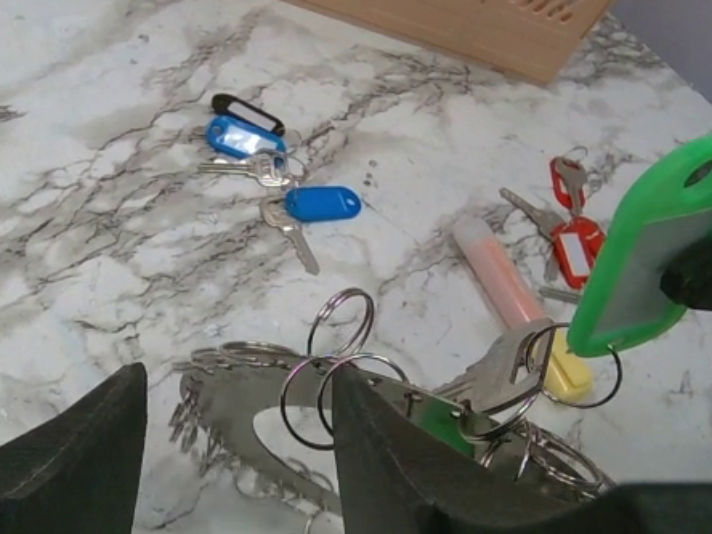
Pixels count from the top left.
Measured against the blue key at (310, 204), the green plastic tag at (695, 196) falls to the right in the image.
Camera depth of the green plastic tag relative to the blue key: closer.
